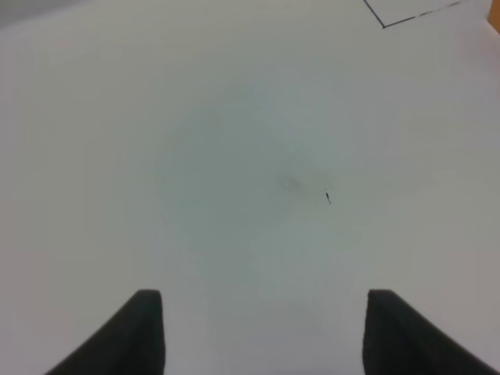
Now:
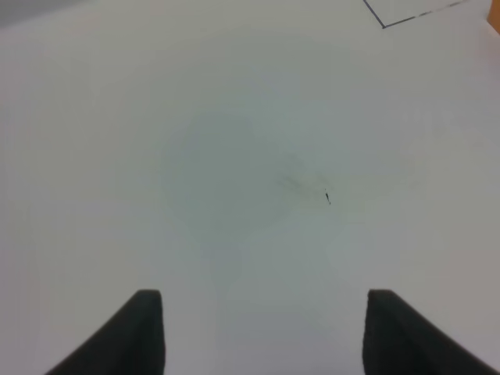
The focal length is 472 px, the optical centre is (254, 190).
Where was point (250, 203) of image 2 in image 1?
[250, 203]
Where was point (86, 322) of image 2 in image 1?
[85, 322]
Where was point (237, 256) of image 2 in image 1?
[237, 256]
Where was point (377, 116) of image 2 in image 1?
[377, 116]
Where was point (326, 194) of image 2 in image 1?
[327, 194]
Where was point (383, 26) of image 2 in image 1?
[384, 26]
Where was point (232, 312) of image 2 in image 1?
[232, 312]
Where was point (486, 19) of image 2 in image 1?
[486, 19]
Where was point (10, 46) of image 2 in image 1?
[9, 45]
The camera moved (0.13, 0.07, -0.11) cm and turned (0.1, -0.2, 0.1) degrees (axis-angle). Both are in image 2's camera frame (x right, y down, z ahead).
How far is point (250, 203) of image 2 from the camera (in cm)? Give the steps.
Match in image 1: (250, 203)
Lens distortion: small
Corrected for the turn = (250, 203) rotated by (-0.1, 0.2, -0.1) degrees = (252, 204)
Disparity in x = 252 − 250 = 2 px, too small to triangulate
Depth by eye ≈ 40.5 cm
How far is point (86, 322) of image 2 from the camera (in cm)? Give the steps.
Match in image 1: (85, 322)
Lens distortion: small
Corrected for the turn = (85, 322) rotated by (-0.1, 0.2, -0.1) degrees = (87, 323)
Disparity in x = 87 − 86 = 1 px, too small to triangulate
Depth by eye ≈ 36.9 cm
